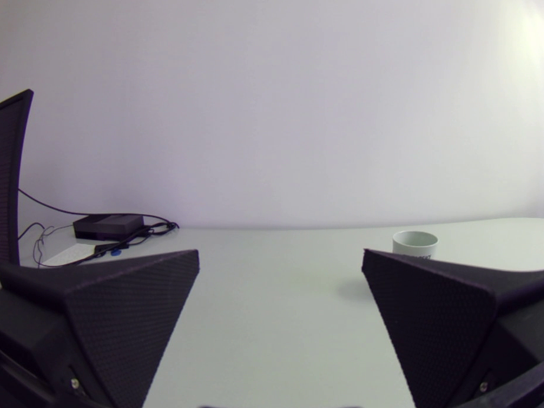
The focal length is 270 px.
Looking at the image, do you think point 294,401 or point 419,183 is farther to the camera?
point 419,183

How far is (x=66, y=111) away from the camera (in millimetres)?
806

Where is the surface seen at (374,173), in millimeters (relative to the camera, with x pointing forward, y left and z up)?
(760, -307, 90)

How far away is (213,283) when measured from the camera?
501mm

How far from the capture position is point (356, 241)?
0.680 m

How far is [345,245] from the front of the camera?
0.656 meters

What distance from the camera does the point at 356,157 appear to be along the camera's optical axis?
2.479ft

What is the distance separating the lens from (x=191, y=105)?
2.509 ft

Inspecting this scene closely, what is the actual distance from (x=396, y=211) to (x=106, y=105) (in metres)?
1.056

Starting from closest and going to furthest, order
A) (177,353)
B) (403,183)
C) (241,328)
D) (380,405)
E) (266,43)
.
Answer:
(380,405) → (177,353) → (241,328) → (266,43) → (403,183)

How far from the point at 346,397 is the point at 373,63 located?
2.639 ft

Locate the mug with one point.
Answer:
(415, 243)

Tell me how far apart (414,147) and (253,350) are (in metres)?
0.713

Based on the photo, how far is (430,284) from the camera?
0.065m

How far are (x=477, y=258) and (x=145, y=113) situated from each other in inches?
40.92

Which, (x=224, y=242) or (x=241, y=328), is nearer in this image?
(x=241, y=328)

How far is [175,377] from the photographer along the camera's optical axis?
10.21 inches

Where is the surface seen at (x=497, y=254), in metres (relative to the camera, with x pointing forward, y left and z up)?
(0.469, -0.540, -0.133)
